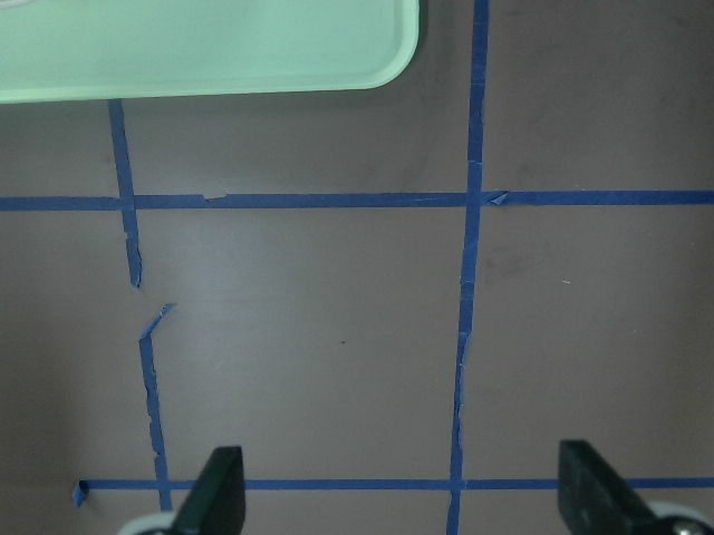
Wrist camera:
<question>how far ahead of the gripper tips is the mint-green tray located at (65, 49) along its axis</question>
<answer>194 millimetres</answer>
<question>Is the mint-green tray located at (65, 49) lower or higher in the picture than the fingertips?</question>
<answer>higher</answer>
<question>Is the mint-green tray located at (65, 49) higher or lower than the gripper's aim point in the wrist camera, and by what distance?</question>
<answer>up: 182 millimetres</answer>
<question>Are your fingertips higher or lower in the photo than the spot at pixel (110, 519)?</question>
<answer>higher</answer>
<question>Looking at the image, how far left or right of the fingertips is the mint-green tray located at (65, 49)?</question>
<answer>left: 206 millimetres</answer>
